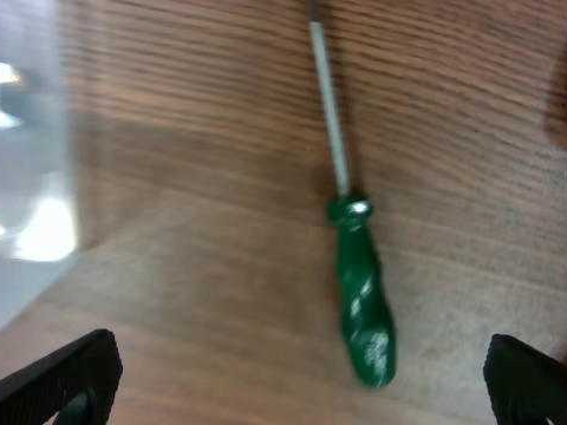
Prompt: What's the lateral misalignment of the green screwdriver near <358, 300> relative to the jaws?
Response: 19 millimetres right.

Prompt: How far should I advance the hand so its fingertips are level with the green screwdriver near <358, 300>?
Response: 33 millimetres.

